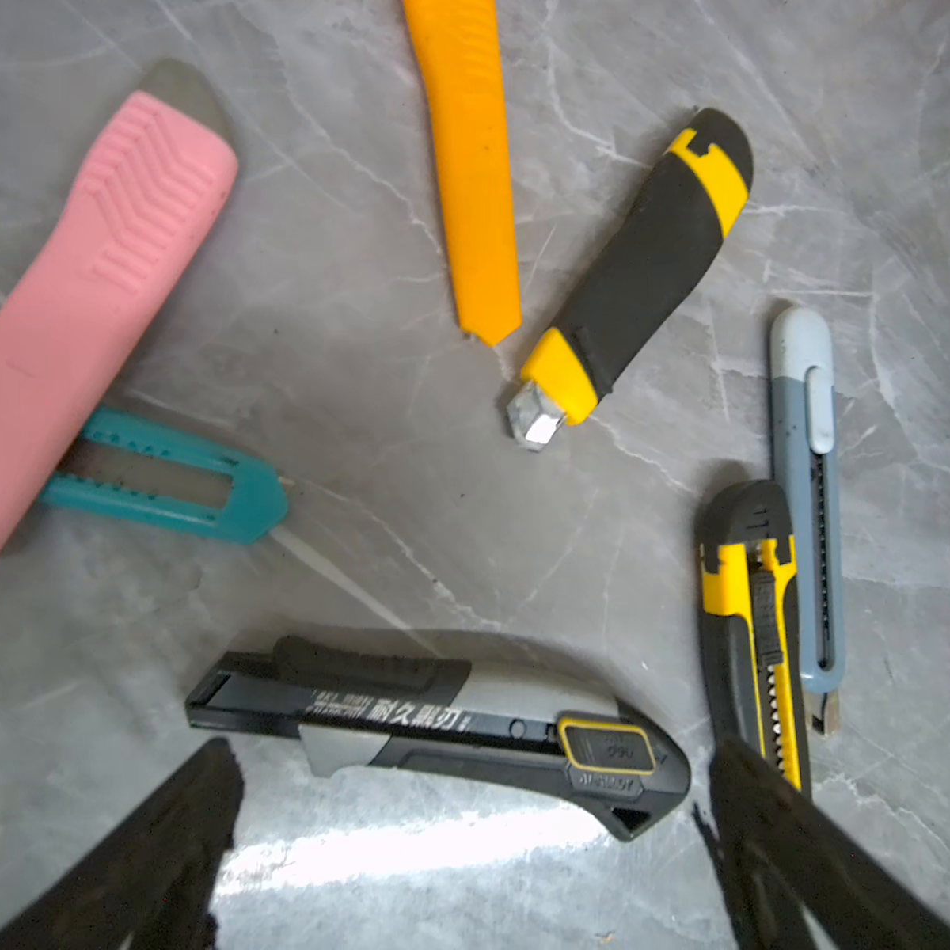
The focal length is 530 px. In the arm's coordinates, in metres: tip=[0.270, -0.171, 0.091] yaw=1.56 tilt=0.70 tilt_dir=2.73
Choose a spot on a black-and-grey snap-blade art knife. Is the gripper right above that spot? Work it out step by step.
Black-and-grey snap-blade art knife: pixel (431, 723)
Where the gripper would land: (402, 691)
Offset right in the picture ≈ 0.011 m
Offset up in the picture ≈ -0.011 m
Picture right, in the arm's axes = (cos(yaw), sin(yaw)) = (cos(1.56), sin(1.56)) = (0.011, 1.000)
Picture up, in the arm's axes = (-sin(yaw), cos(yaw)) = (-1.000, 0.011)
Move = offset right × picture right + offset up × picture up = 0.011 × (0.011, 1.000) + (-0.011) × (-1.000, 0.011) = (0.011, 0.011) m
Target = tip + move = (0.270, -0.171) + (0.011, 0.011) = (0.281, -0.160) m
Distance to move = √(0.011² + 0.011²) = 0.016 m
Lined up (within 0.02 m)? 0.016 < 0.02, so yes
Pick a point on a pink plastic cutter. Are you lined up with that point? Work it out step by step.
Pink plastic cutter: pixel (44, 346)
Where the gripper would land: (402, 691)
Offset right in the picture ≈ -0.094 m
Offset up in the picture ≈ 0.085 m
Picture right, in the arm's axes = (cos(yaw), sin(yaw)) = (cos(1.56), sin(1.56)) = (0.011, 1.000)
Picture up, in the arm's axes = (-sin(yaw), cos(yaw)) = (-1.000, 0.011)
Move = offset right × picture right + offset up × picture up = -0.094 × (0.011, 1.000) + 0.085 × (-1.000, 0.011) = (-0.086, -0.093) m
Target = tip + move = (0.270, -0.171) + (-0.086, -0.093) = (0.184, -0.264) m
Distance to move = √((-0.086)² + (-0.093)²) = 0.127 m
Lined up (within 0.02 m)? 0.127 ≥ 0.02, so no
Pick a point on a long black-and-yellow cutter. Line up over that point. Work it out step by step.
Long black-and-yellow cutter: pixel (753, 625)
Where the gripper would land: (402, 691)
Offset right in the picture ≈ 0.130 m
Offset up in the picture ≈ 0.012 m
Picture right, in the arm's axes = (cos(yaw), sin(yaw)) = (cos(1.56), sin(1.56)) = (0.011, 1.000)
Picture up, in the arm's axes = (-sin(yaw), cos(yaw)) = (-1.000, 0.011)
Move = offset right × picture right + offset up × picture up = 0.130 × (0.011, 1.000) + 0.012 × (-1.000, 0.011) = (-0.011, 0.130) m
Target = tip + move = (0.270, -0.171) + (-0.011, 0.130) = (0.259, -0.041) m
Distance to move = √((-0.011)² + 0.130²) = 0.130 m
Lined up to begin with (within 0.02 m)? 0.130 ≥ 0.02, so no
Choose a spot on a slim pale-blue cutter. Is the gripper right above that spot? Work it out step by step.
Slim pale-blue cutter: pixel (809, 493)
Where the gripper would land: (402, 691)
Offset right in the picture ≈ 0.166 m
Offset up in the picture ≈ 0.060 m
Picture right, in the arm's axes = (cos(yaw), sin(yaw)) = (cos(1.56), sin(1.56)) = (0.011, 1.000)
Picture up, in the arm's axes = (-sin(yaw), cos(yaw)) = (-1.000, 0.011)
Move = offset right × picture right + offset up × picture up = 0.166 × (0.011, 1.000) + 0.060 × (-1.000, 0.011) = (-0.058, 0.167) m
Target = tip + move = (0.270, -0.171) + (-0.058, 0.167) = (0.212, -0.004) m
Distance to move = √((-0.058)² + 0.167²) = 0.177 m
Lined up (within 0.02 m)? 0.177 ≥ 0.02, so no
